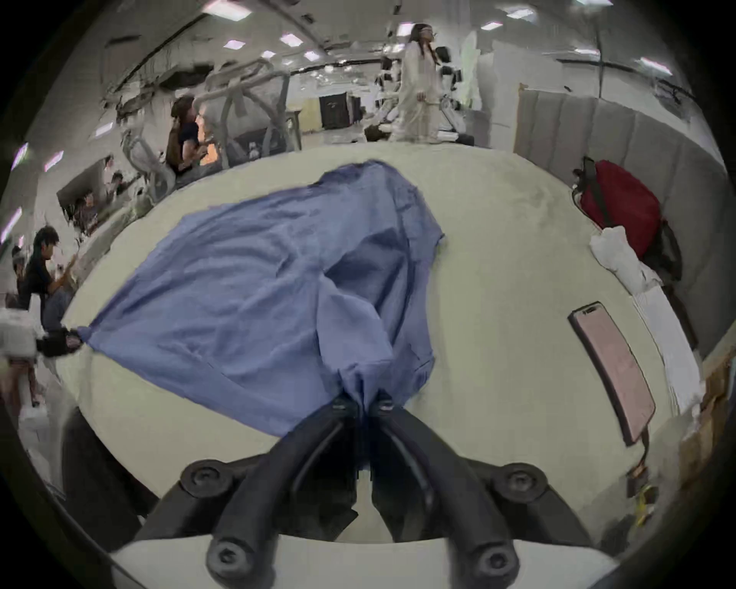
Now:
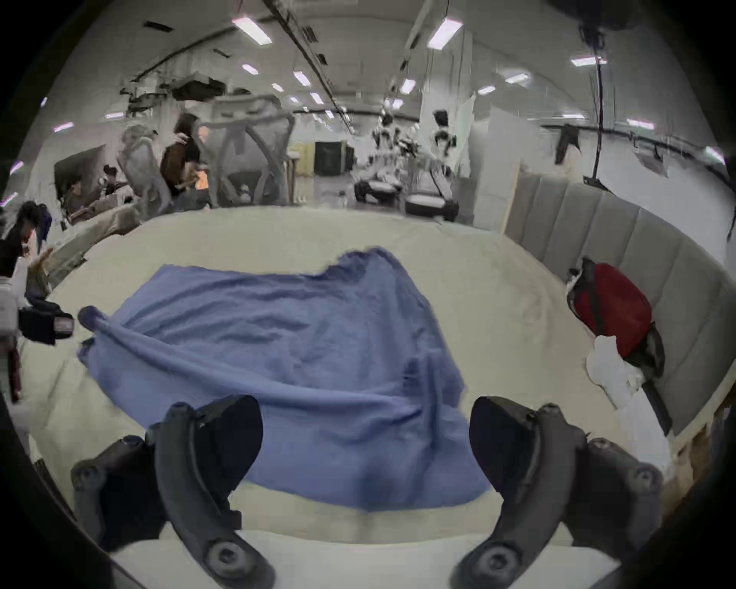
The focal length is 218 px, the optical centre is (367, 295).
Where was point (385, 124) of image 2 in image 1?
[387, 68]
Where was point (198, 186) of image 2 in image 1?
[204, 162]
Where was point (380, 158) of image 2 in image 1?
[387, 100]
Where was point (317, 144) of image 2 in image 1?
[321, 99]
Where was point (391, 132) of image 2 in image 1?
[394, 75]
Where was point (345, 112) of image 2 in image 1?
[344, 63]
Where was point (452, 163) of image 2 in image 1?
[461, 97]
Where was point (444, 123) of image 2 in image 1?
[446, 59]
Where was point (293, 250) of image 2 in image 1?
[298, 176]
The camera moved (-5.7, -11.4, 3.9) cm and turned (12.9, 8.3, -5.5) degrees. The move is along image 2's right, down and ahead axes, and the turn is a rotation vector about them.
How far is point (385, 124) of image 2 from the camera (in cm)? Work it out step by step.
In image 1: (387, 68)
Lens distortion: too large to triangulate
Depth by eye: about 278.6 cm
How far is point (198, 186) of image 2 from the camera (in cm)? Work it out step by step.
In image 1: (204, 162)
Lens distortion: too large to triangulate
Depth by eye: about 119.6 cm
